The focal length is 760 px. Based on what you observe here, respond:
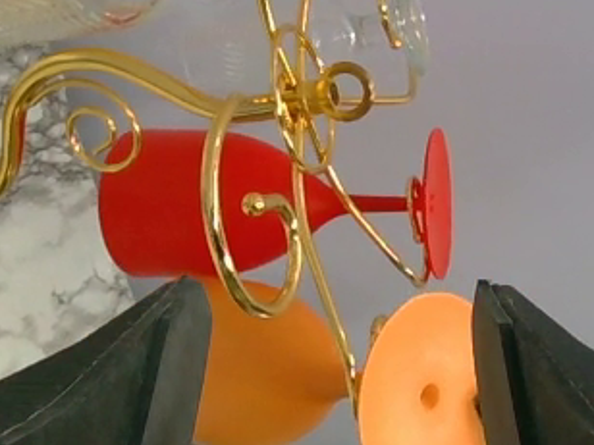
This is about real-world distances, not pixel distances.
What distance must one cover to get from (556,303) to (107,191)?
370mm

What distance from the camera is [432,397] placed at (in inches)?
10.58

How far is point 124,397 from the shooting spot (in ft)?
0.332

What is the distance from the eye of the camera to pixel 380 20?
14.10 inches

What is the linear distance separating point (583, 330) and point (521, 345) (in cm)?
53.1

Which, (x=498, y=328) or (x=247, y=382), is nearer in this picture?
(x=498, y=328)

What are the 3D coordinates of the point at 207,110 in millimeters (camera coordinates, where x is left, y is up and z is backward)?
(35, 45, -305)

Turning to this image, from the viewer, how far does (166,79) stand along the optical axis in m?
0.307

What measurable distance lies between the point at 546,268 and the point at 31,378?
1.766ft

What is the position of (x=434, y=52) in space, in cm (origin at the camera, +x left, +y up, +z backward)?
(-10.4, 12.7, -55.6)

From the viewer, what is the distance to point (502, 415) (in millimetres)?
116

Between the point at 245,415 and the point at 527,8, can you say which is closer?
the point at 245,415

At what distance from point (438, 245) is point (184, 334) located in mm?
249

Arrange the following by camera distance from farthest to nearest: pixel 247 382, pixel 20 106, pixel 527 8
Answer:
pixel 527 8, pixel 247 382, pixel 20 106

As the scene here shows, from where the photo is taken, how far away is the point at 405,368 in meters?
0.258

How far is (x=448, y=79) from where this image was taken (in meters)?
0.559

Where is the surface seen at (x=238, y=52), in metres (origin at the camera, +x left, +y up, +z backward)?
(0.030, 0.090, -0.404)

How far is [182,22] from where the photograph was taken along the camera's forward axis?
628mm

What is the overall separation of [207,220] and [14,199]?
440 mm

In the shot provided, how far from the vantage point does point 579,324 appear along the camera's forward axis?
59.1 centimetres

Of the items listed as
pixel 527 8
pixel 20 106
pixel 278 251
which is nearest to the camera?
pixel 20 106

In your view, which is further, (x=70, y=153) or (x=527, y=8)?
(x=70, y=153)

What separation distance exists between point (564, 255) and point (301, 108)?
359 mm
